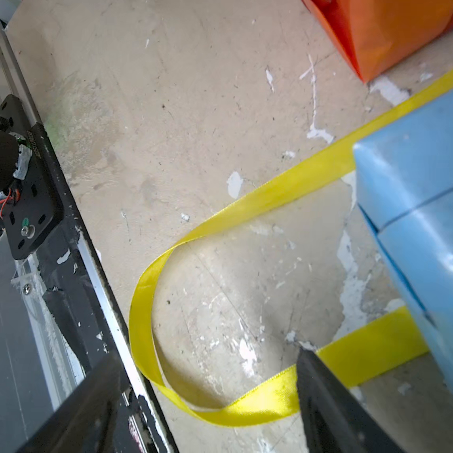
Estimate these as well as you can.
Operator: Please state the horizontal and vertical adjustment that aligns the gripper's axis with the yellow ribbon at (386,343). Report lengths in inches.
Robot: Move 3.4 inches right and 0.8 inches down.
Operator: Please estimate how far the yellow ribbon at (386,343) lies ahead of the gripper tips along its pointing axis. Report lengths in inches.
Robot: 1.1 inches ahead.
